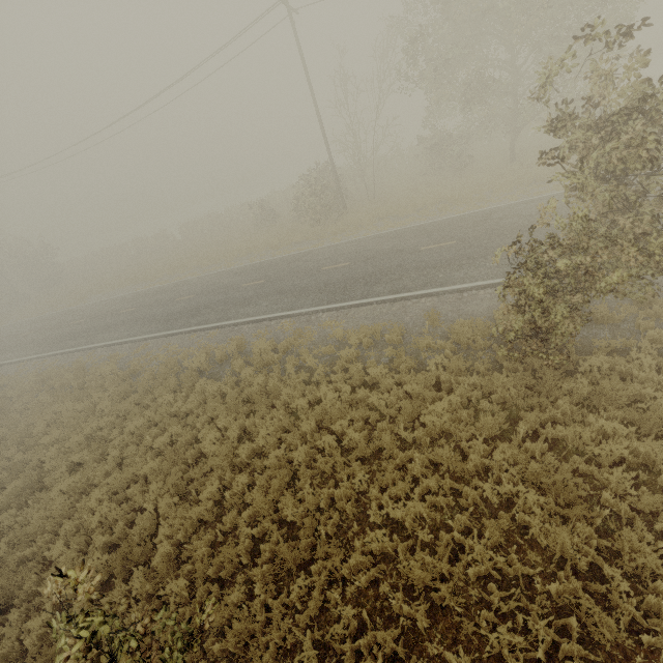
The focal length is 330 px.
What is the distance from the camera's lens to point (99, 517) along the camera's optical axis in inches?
334

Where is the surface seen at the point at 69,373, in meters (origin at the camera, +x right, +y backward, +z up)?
(-12.98, -16.45, -2.08)

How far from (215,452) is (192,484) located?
0.95m

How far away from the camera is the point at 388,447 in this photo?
302 inches

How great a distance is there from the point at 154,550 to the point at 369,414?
5.96m

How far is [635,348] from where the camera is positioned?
24.4 feet

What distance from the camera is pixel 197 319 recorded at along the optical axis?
17.2 meters

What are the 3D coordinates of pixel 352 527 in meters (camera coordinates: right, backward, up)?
(0.42, -6.63, -3.93)

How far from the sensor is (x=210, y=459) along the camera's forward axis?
923cm

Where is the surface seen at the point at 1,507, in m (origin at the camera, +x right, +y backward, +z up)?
(-9.98, -10.03, -5.31)

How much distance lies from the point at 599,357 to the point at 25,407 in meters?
22.5

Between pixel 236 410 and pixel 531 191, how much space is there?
17.8 meters

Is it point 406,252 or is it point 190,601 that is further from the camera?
point 406,252

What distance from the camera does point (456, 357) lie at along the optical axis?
9.16 meters

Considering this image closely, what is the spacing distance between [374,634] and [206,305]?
16.3 metres

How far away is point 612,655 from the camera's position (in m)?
4.39

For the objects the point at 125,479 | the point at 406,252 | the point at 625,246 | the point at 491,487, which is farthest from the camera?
the point at 406,252

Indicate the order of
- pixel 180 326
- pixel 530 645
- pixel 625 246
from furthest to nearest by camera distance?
pixel 180 326 → pixel 625 246 → pixel 530 645

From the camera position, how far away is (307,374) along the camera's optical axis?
10719mm

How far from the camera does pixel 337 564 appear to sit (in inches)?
231

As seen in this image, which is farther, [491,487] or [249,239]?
[249,239]

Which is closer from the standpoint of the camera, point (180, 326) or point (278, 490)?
point (278, 490)
